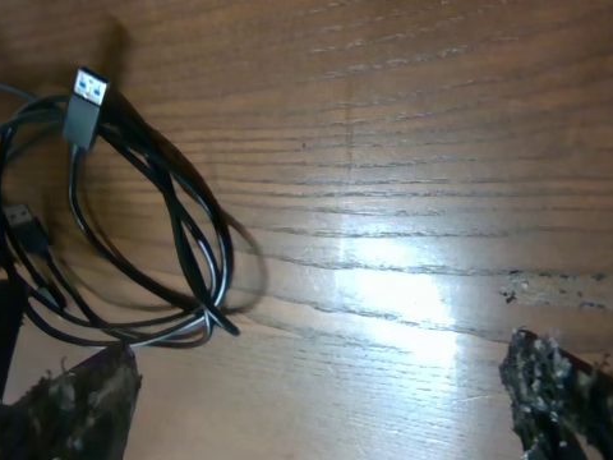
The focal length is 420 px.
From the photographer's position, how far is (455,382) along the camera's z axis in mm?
199

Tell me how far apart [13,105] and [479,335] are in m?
0.272

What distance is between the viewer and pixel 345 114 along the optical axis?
0.533ft

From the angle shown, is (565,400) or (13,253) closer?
(565,400)

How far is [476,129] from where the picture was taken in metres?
0.147

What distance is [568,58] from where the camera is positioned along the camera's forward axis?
12.8 cm

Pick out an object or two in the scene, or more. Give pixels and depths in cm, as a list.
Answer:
- flat silver-tipped USB plug (90, 96): 18.2 cm
- smaller dark plug (22, 224): 26.8 cm

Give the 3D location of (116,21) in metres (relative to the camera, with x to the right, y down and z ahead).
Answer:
(-0.084, -0.093, 0.182)

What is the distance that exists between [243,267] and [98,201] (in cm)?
9.6

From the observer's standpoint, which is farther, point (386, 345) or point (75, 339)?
point (75, 339)

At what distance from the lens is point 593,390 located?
0.218ft

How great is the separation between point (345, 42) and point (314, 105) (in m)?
0.026

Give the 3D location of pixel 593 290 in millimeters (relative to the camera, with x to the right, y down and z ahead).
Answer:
(109, 23, 156)

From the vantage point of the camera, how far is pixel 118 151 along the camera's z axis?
21.6 cm

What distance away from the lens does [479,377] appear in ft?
0.633

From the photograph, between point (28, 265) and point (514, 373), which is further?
point (28, 265)

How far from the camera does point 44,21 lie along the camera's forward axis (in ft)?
0.647

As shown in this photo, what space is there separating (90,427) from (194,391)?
0.225 meters
